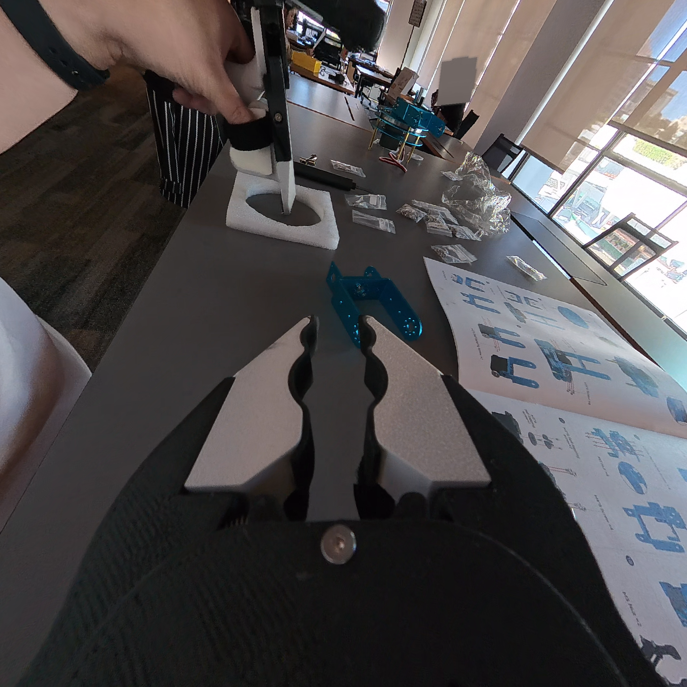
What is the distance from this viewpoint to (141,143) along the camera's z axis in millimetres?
2649

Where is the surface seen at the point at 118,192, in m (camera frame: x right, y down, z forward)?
(-1.611, -1.080, 2.065)

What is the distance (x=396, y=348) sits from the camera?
0.108 meters

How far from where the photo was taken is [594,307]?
449 millimetres

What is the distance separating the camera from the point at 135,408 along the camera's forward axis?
0.506 feet

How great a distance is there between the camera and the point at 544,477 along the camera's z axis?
0.212 feet

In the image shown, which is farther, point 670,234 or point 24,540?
point 670,234

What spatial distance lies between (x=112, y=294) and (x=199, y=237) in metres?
1.641

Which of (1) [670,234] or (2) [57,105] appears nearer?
(2) [57,105]

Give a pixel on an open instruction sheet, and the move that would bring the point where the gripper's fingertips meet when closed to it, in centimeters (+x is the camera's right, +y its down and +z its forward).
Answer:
[557,353], offset (22.2, 2.3, 14.3)

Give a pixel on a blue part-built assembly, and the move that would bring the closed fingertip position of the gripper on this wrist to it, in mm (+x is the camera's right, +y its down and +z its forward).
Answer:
[405, 118], offset (121, -421, 404)

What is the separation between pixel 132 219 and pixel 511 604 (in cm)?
251.3

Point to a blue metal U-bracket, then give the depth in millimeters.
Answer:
(393, 301), 270 millimeters

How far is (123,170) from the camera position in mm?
2276

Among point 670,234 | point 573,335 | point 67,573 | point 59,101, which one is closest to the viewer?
point 67,573

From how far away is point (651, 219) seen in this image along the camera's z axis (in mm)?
2973

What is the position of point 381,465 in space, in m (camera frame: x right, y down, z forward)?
(0.009, 0.030, 0.071)

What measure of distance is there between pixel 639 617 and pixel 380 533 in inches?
9.08

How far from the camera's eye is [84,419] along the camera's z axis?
0.144 m

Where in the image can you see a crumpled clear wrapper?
(479,197)

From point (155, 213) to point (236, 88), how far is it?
2.287 meters
